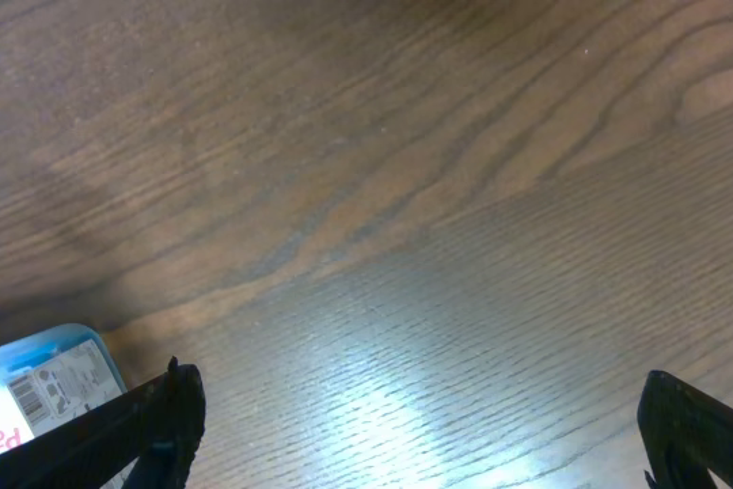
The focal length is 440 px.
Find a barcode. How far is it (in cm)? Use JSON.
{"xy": [22, 387], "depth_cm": 20.7}
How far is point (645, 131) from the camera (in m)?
0.24
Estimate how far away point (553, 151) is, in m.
0.24
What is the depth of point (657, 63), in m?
0.23
